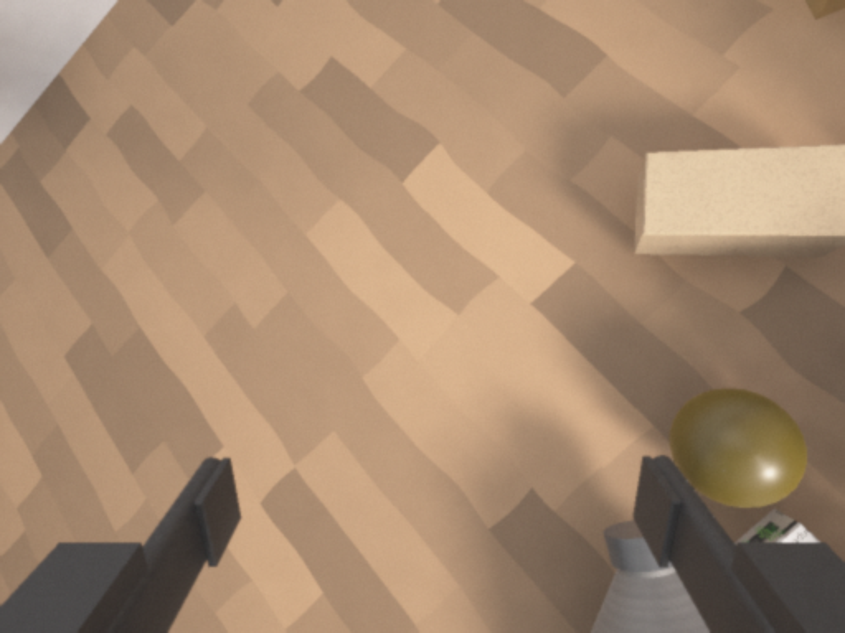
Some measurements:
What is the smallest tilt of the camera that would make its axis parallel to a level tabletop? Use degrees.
71°

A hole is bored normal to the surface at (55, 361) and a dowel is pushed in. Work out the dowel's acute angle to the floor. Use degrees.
90°

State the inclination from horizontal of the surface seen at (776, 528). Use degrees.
90°

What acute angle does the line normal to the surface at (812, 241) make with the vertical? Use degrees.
88°

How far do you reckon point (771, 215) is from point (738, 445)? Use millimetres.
103 mm

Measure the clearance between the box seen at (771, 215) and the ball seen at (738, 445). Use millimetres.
68 mm

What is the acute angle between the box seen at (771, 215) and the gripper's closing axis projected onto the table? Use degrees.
6°

